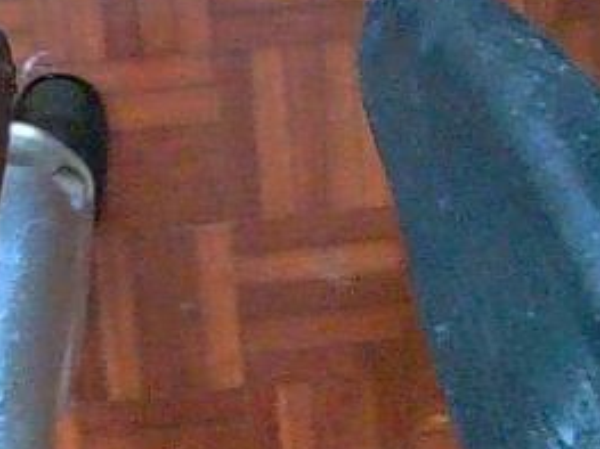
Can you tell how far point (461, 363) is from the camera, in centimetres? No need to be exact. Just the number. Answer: 8
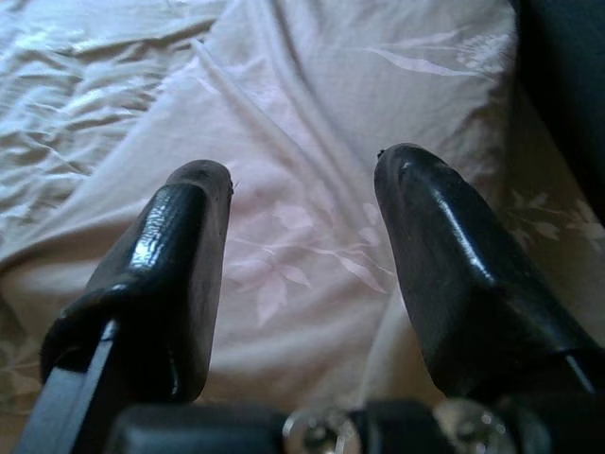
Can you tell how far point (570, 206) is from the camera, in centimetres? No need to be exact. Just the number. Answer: 38
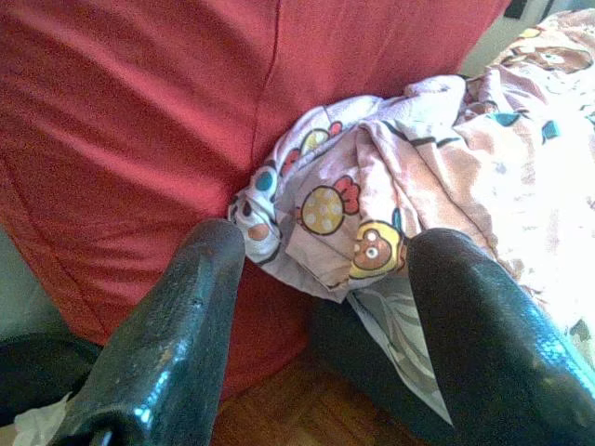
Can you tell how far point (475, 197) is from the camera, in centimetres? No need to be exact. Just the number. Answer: 43
